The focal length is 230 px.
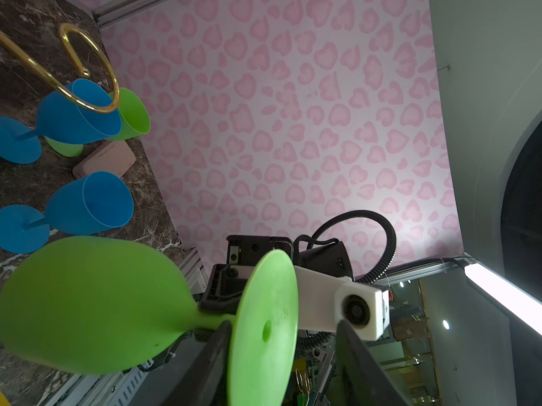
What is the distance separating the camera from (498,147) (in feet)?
5.633

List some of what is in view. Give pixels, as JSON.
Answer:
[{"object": "green wine glass", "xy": [89, 302]}]

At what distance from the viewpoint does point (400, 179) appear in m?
0.751

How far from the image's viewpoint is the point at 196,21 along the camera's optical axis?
703 mm

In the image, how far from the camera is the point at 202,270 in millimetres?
875

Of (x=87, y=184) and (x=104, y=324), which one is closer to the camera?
(x=104, y=324)

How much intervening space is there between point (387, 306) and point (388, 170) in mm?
667

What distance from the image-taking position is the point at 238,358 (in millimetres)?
83

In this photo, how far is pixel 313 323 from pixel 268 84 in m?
0.700

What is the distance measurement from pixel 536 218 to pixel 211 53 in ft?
8.767

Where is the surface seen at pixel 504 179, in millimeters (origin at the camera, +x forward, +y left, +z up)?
(1758, -1920, 183)

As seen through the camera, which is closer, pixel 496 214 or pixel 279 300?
pixel 279 300

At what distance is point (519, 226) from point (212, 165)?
266.0cm

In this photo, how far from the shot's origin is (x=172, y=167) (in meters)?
0.815

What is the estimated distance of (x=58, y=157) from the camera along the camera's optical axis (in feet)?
1.544

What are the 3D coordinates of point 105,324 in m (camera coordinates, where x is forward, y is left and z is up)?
(0.125, 0.087, -0.060)

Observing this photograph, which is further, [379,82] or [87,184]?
[379,82]

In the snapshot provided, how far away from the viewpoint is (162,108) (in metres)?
0.773
